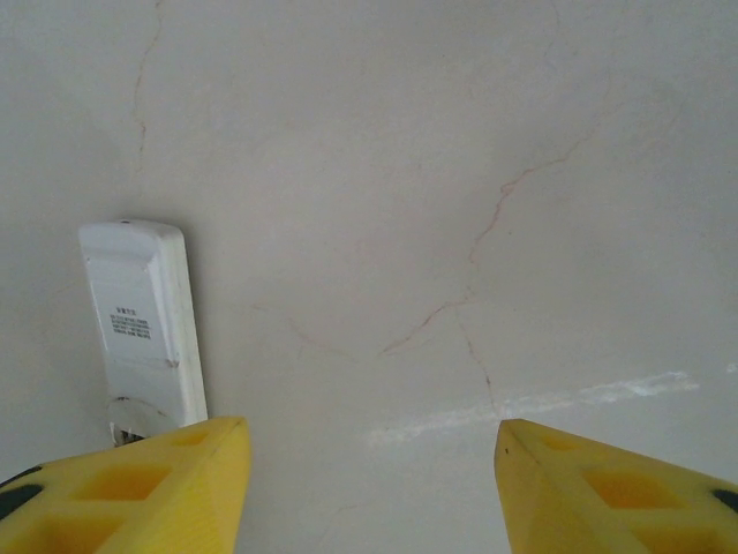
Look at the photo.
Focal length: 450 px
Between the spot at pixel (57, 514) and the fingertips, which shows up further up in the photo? the fingertips
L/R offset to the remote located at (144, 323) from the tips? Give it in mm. left by 107 mm
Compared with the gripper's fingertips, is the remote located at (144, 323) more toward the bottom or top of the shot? top
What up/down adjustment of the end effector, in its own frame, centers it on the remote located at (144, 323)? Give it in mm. down by 43 mm
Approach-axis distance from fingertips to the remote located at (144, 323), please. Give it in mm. 110 mm
